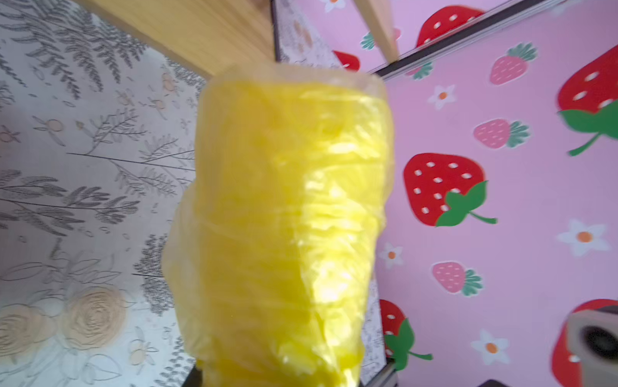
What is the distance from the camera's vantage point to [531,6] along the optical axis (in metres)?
0.62

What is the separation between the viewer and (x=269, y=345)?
2.32 inches

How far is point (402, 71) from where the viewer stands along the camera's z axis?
0.76 m

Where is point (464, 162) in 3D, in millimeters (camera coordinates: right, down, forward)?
(348, -65, 642)

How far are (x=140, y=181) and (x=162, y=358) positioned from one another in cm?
13.7

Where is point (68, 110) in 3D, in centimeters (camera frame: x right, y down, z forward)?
(-17.5, -5.7, 16.9)

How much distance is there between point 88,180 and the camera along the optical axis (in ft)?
0.56

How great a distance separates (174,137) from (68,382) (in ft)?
0.63

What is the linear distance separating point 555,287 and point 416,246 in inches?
9.29

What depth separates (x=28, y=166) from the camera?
0.14 metres

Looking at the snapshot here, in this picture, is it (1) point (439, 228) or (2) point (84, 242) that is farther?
(1) point (439, 228)

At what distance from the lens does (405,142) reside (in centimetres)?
71.6

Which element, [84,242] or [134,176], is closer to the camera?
[84,242]

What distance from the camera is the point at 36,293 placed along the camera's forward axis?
0.14m

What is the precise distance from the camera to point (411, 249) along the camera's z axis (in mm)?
664

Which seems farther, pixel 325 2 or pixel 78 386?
pixel 325 2

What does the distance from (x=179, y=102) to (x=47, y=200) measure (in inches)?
5.62

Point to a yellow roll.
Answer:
(284, 223)
